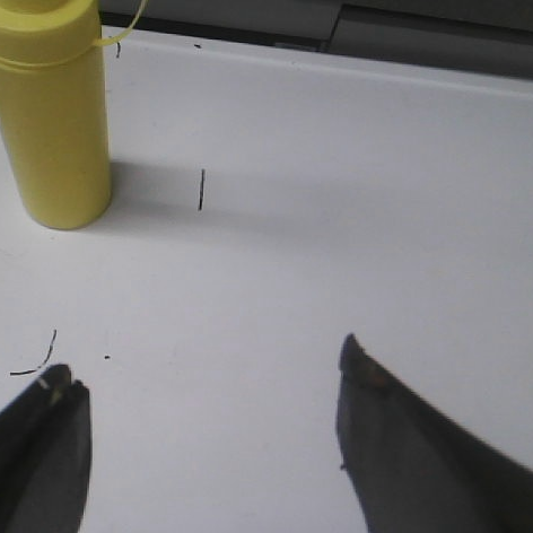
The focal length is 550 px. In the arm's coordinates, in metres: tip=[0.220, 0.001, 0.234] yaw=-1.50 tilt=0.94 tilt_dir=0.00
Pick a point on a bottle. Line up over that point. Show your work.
Bottle: pixel (36, 38)
Going straight down, the gripper lands at: (180, 532)
Gap right in the image ≈ -0.070 m
Gap up in the image ≈ 0.180 m
Image right, in the arm's axes = (cos(yaw), sin(yaw)) = (cos(-1.50), sin(-1.50)) = (0.071, -0.997)
Image up, in the arm's axes = (-sin(yaw), cos(yaw)) = (0.997, 0.071)
Move = gap right * image right + gap up * image up = -0.070 * (0.071, -0.997) + 0.180 * (0.997, 0.071) = (0.174, 0.083) m
Goal = tip + move = (0.220, 0.001) + (0.174, 0.083) = (0.394, 0.084) m
Length of the move = sqrt(0.174^2 + 0.083^2) = 0.193 m
Lined up to begin with (within 0.02 m)? 0.193 >= 0.02, so no
